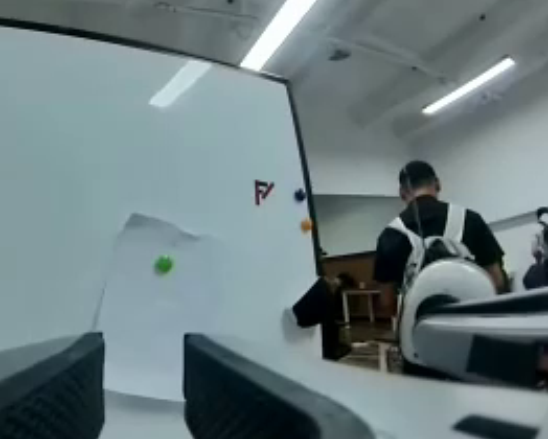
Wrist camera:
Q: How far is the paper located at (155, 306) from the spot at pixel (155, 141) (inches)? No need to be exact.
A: 12
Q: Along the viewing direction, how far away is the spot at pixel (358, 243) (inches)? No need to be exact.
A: 236
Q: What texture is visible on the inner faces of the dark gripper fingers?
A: The inner faces of the gripper fingers have a textured, crosshatched pattern.
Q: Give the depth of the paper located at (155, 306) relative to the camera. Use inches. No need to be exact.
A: 21
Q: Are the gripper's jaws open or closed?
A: Open
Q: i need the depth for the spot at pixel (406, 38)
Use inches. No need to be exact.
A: 147
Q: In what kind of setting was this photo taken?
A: The photo was taken in an indoor room with white walls and a large whiteboard.
